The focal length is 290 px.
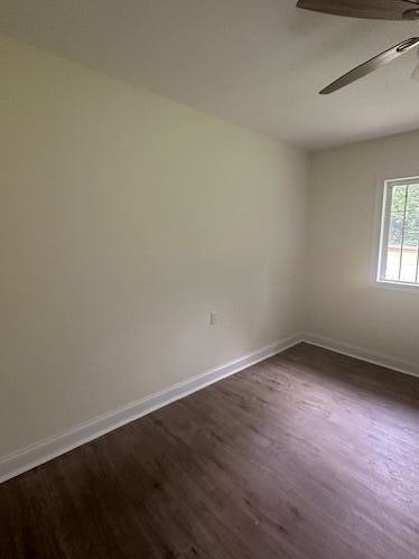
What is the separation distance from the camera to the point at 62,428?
1.94m

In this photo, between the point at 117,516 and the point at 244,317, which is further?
the point at 244,317

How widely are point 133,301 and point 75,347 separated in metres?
0.48

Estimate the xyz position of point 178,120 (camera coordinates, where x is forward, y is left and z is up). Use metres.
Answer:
(2.22, 0.23, 1.23)

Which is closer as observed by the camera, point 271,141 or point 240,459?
point 240,459

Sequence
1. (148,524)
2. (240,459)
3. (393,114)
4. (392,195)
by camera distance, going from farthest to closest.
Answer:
(392,195) → (393,114) → (240,459) → (148,524)

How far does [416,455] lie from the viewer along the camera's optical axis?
6.00 ft

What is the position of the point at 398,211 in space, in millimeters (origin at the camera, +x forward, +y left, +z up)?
(2963, -2006, 728)

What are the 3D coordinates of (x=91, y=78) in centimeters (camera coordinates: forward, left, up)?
(179, 72, 123)

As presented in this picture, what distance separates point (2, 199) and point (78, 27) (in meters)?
0.95

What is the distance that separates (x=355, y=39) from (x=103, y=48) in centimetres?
134

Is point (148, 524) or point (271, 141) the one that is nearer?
point (148, 524)

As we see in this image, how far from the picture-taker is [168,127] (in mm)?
2173

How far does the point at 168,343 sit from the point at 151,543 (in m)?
1.25

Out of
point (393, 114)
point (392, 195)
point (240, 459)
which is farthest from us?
point (392, 195)

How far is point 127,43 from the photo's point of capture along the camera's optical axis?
1.54m

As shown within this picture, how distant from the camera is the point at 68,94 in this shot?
173cm

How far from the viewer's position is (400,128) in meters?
2.62

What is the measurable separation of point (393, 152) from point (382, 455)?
2732 mm

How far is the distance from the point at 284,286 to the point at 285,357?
2.73 ft

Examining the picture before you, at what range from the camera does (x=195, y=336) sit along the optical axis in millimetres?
2598

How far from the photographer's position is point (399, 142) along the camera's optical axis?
9.16 ft

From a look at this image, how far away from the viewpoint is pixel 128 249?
209cm
